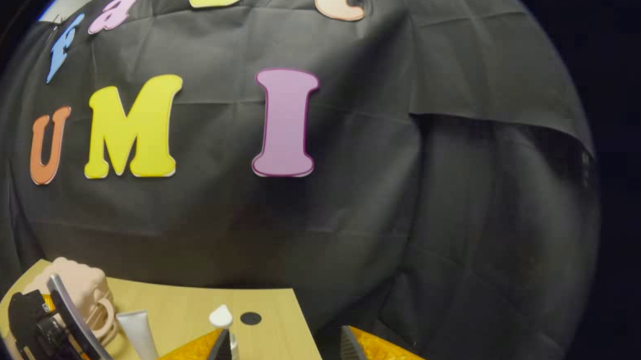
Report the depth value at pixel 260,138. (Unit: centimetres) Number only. 71.9
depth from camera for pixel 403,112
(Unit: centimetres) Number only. 88.1
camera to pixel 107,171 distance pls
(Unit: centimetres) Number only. 60.3
